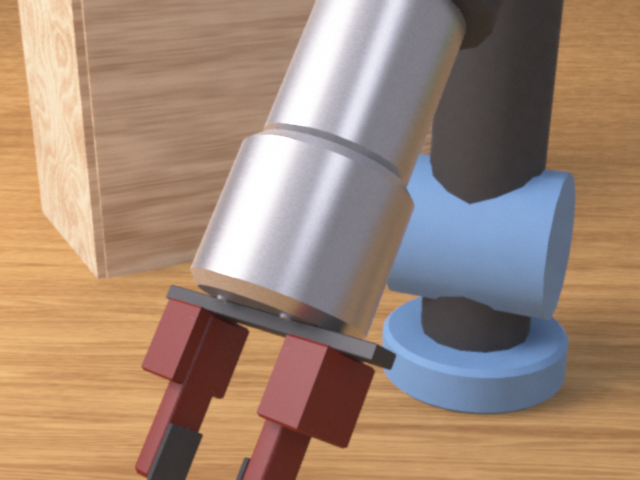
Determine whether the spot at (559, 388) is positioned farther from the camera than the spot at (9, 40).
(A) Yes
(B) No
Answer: (B)
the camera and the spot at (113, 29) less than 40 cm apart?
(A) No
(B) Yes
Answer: (A)
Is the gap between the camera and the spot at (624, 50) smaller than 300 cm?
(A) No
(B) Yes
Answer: (B)
